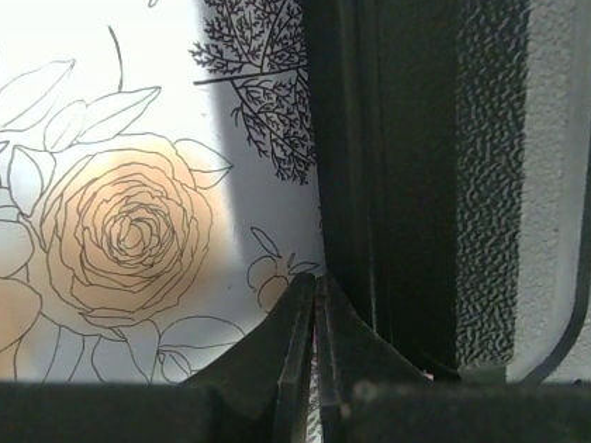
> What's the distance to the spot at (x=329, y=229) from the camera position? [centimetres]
13.9 centimetres
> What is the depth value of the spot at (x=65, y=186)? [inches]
4.1 inches
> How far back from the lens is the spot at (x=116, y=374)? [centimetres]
11.9 centimetres
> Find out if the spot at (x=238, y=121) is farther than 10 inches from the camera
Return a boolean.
false
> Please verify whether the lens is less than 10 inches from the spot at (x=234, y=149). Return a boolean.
true
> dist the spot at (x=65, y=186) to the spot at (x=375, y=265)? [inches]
2.5 inches
